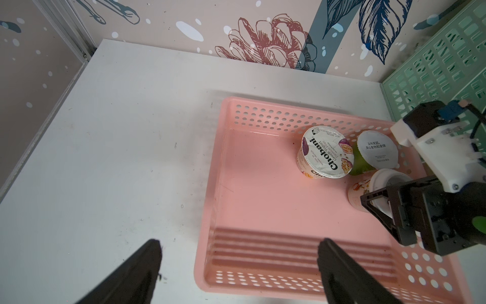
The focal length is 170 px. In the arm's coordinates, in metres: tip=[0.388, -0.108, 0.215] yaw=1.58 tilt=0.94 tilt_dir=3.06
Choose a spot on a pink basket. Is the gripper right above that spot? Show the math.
Pink basket: at (270, 213)
Where the gripper would land: (224, 242)
Error right in the image ≈ 0.079 m
Error up in the image ≈ 0.041 m
Image right, in the arm's axes = (cos(yaw), sin(yaw)) = (cos(1.58), sin(1.58)) = (-0.009, 1.000)
Image up, in the arm's axes = (-sin(yaw), cos(yaw)) = (-1.000, -0.009)
Move = error right × image right + error up × image up = 0.079 × (-0.009, 1.000) + 0.041 × (-1.000, -0.009) = (-0.042, 0.079) m
New position = tip + move = (0.388, -0.108) + (-0.042, 0.079) = (0.346, -0.029) m
Distance to move = √((-0.042)² + 0.079²) = 0.089 m
Lined up (within 0.02 m)? 0.089 ≥ 0.02, so no
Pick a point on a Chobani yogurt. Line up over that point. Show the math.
Chobani yogurt: at (324, 155)
Where the gripper would land: (224, 242)
Error right in the image ≈ 0.164 m
Error up in the image ≈ 0.123 m
Image right, in the arm's axes = (cos(yaw), sin(yaw)) = (cos(1.58), sin(1.58)) = (-0.009, 1.000)
Image up, in the arm's axes = (-sin(yaw), cos(yaw)) = (-1.000, -0.009)
Move = error right × image right + error up × image up = 0.164 × (-0.009, 1.000) + 0.123 × (-1.000, -0.009) = (-0.124, 0.163) m
New position = tip + move = (0.388, -0.108) + (-0.124, 0.163) = (0.264, 0.055) m
Distance to move = √((-0.124)² + 0.163²) = 0.205 m
Lined up to begin with (within 0.02 m)? 0.205 ≥ 0.02, so no
